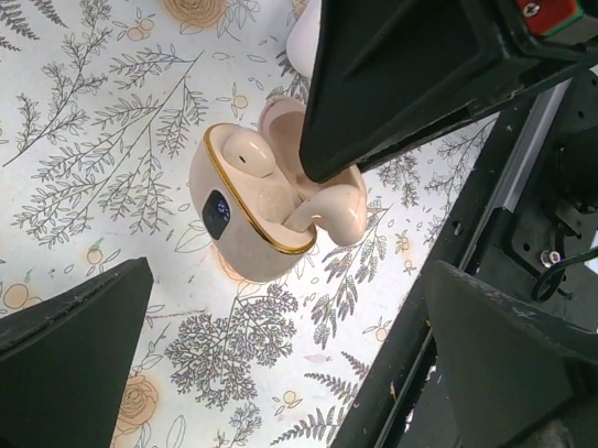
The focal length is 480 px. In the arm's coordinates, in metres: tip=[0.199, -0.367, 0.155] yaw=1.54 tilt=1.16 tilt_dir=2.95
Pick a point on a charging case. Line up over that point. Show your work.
Charging case: at (247, 231)
Going straight down, the gripper lands at: (285, 271)
Error right in the image: about -0.013 m
Error up in the image: about 0.011 m
Image right, in the arm's axes = (cos(yaw), sin(yaw)) = (cos(1.54), sin(1.54)) = (0.031, 1.000)
Image up, in the arm's axes = (-sin(yaw), cos(yaw)) = (-1.000, 0.031)
Move = error right * image right + error up * image up = -0.013 * (0.031, 1.000) + 0.011 * (-1.000, 0.031) = (-0.011, -0.013) m
Target = tip + move = (0.199, -0.367) + (-0.011, -0.013) = (0.188, -0.380) m
Length of the move = sqrt((-0.011)^2 + (-0.013)^2) = 0.017 m
Lined up already (within 0.02 m)? 0.017 < 0.02, so yes
